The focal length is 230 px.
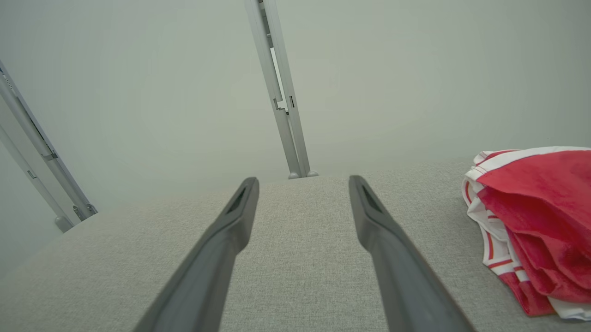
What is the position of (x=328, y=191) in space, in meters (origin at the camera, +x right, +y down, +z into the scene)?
(0.061, 0.048, 0.407)

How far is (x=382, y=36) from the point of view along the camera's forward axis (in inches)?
23.43

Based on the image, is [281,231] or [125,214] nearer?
[281,231]

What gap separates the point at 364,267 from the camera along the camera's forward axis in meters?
0.247

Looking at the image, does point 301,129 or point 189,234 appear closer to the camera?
point 189,234

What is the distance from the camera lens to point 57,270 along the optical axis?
0.370 m

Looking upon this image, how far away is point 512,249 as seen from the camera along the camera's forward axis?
0.671ft

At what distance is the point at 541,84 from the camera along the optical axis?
57.9 centimetres

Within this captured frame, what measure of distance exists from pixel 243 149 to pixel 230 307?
616 mm

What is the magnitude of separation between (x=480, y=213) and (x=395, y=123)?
458 millimetres

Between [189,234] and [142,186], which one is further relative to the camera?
[142,186]

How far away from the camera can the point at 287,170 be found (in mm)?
818

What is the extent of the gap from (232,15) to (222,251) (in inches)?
28.98

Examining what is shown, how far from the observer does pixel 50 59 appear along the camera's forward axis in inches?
30.24

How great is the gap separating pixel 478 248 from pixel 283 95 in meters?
0.607

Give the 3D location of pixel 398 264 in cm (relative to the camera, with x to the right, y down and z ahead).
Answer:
(3.1, 3.0, 6.7)

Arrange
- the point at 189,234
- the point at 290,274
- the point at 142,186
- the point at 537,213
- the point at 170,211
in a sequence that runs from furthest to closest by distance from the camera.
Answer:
the point at 142,186 > the point at 170,211 > the point at 189,234 > the point at 290,274 > the point at 537,213

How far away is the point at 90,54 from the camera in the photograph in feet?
2.428

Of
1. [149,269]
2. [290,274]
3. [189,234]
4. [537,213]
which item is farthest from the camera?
[189,234]

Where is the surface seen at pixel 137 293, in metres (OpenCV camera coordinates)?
(-0.201, 0.166, 0.283)

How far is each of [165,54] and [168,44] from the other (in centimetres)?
3.1

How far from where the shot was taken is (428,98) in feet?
2.106

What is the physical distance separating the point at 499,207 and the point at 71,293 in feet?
1.814
